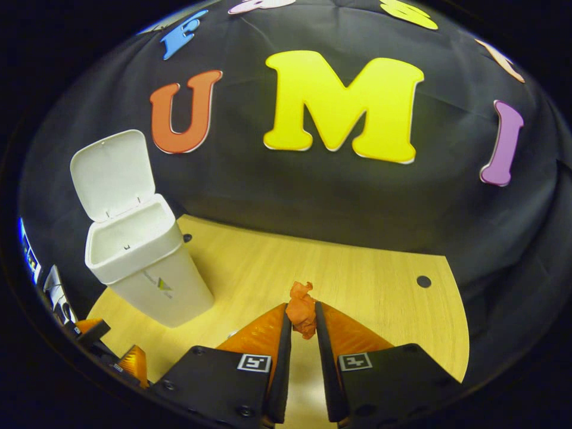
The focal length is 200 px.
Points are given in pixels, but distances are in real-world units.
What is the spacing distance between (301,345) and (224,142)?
0.61 meters

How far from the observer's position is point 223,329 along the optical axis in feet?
1.19

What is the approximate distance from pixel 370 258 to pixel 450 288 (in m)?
0.32

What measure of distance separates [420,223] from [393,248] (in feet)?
0.50

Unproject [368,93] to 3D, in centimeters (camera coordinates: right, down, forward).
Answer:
(16.9, -30.3, 30.8)

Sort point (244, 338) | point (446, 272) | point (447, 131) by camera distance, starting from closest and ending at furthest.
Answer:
point (244, 338)
point (447, 131)
point (446, 272)

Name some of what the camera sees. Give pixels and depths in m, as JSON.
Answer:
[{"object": "garbage bin", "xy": [148, 274], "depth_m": 0.259}, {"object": "desktop", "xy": [350, 280], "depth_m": 0.496}, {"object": "crumpled paper", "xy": [301, 308], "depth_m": 0.117}]

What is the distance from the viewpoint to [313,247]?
0.63 meters

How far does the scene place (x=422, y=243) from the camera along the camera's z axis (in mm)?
521

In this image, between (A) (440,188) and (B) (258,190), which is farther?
(B) (258,190)

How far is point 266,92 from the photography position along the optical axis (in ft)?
1.22

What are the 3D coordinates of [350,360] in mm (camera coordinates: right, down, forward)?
(24, 65, 50)

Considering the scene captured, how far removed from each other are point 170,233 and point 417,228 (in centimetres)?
63.2

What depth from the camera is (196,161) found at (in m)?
0.54

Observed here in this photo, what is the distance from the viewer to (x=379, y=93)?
0.30 meters

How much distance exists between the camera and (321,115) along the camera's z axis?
14.61 inches

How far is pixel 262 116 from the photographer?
0.41 m

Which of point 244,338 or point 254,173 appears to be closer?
point 244,338
